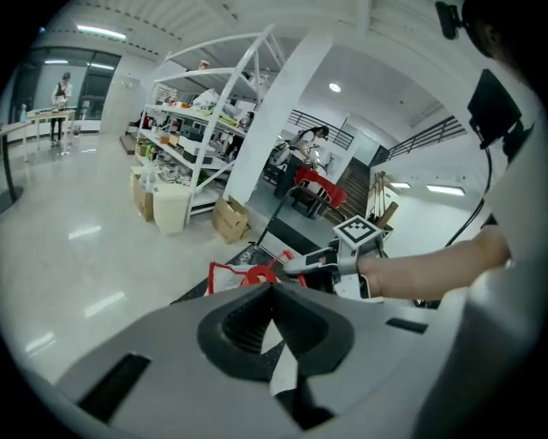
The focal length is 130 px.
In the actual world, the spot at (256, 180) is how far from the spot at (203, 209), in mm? 707 mm.
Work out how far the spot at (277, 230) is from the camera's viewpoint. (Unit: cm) 103.2 cm.
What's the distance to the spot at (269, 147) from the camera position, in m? 1.301 m.
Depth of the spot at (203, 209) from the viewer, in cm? 136.2 cm.
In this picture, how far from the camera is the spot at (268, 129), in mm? 1131 mm.
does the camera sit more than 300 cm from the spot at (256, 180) No.
